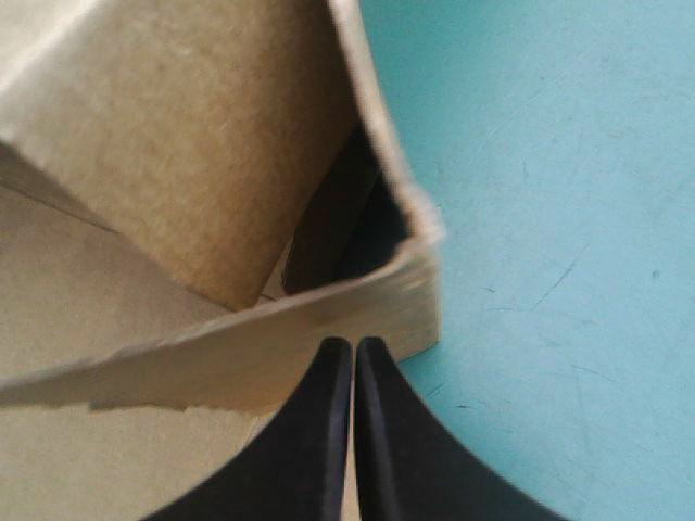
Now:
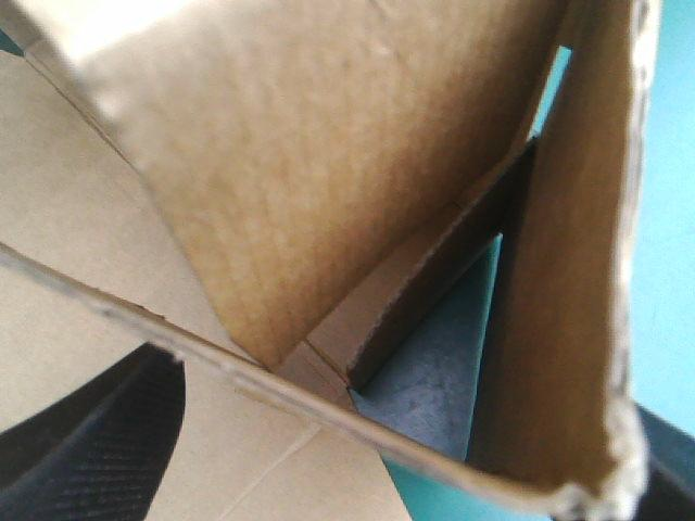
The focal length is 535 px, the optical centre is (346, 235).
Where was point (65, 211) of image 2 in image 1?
[18, 268]
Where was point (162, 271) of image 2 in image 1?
[121, 287]
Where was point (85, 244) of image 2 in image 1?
[46, 289]
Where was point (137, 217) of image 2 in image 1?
[82, 250]
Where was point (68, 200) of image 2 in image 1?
[17, 258]
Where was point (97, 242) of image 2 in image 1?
[56, 284]
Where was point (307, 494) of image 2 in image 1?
hidden
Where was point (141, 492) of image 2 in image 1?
on the gripper
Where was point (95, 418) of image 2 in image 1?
on the gripper
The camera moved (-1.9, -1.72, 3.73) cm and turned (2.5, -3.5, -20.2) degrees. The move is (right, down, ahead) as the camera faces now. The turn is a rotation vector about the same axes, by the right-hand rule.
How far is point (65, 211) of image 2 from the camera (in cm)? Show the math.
Same point in image 1: (18, 268)
Lens distortion: small
Corrected for the turn = (18, 268) rotated by (-2.5, 3.5, 20.2) degrees = (66, 184)
Parallax in y = 184 - 211 = -27 px
Pixels from centre = 184 - 235 = -51 px
Depth = (focal length × move down - pixels from centre × move ahead) / parallax = (535 × (-1.72) - (-51) × 3.73) / (-27) = (-920.2 - (-190.23)) / (-27) = -729.97 / (-27) = 27.0 cm
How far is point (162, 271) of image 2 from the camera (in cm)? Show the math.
Same point in image 1: (121, 287)
Lens distortion: small
Corrected for the turn = (121, 287) rotated by (-2.5, 3.5, 20.2) degrees = (150, 235)
Parallax in y = 235 - 271 = -36 px
Pixels from centre = 235 - 235 = 0 px
Depth = (focal length × move down - pixels from centre × move ahead) / parallax = (535 × (-1.72) - 0 × 3.73) / (-36) = (-920.2 - 0) / (-36) = -920.2 / (-36) = 25.6 cm
